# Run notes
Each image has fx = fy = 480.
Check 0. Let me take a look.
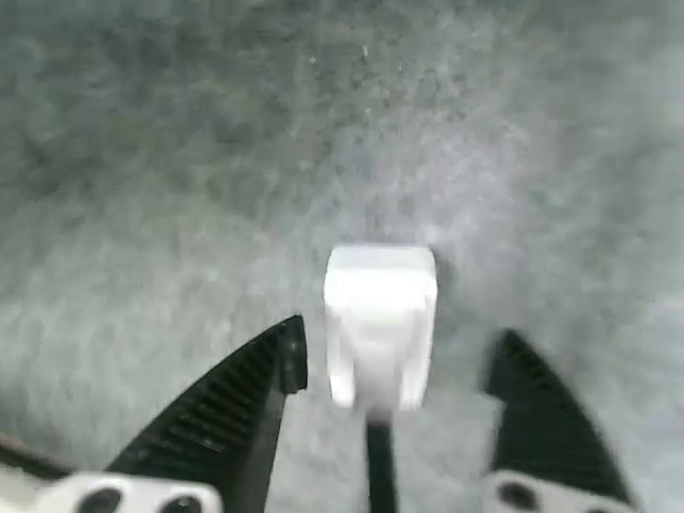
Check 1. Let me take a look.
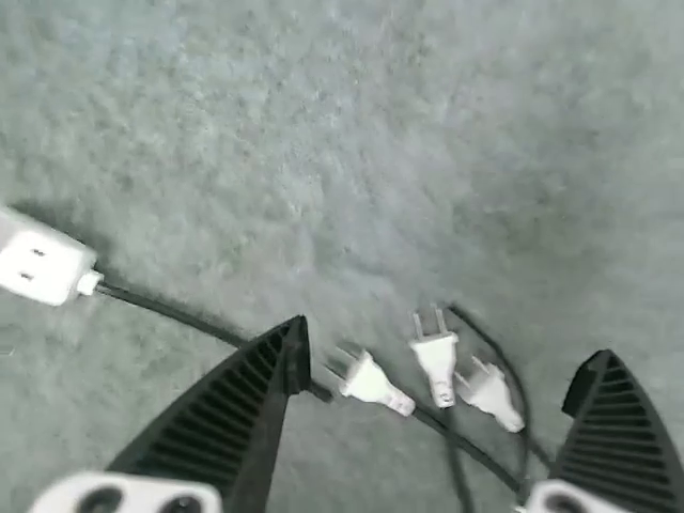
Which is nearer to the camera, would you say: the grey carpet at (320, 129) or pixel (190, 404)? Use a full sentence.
Of the grey carpet at (320, 129) and pixel (190, 404), the camera is closer to pixel (190, 404).
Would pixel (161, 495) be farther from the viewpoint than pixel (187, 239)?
no
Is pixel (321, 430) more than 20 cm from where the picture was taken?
yes
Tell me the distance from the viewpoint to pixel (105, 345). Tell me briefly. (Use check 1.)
Pixel (105, 345) is at a depth of 24.2 cm.
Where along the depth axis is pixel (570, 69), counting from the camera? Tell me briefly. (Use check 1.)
From the lens, pixel (570, 69) is about 25.4 cm away.
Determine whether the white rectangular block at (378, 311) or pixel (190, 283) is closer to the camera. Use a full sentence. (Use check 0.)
For the white rectangular block at (378, 311) versus pixel (190, 283), closer to the camera is the white rectangular block at (378, 311).
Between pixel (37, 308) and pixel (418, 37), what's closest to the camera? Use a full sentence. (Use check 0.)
Of pixel (37, 308) and pixel (418, 37), the camera is closer to pixel (418, 37).
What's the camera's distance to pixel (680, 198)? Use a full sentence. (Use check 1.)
The estimated depth of pixel (680, 198) from the camera is 26.8 cm.
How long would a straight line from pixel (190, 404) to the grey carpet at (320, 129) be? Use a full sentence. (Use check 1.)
Measured in 3D, the distance from pixel (190, 404) to the grey carpet at (320, 129) is 17.6 cm.
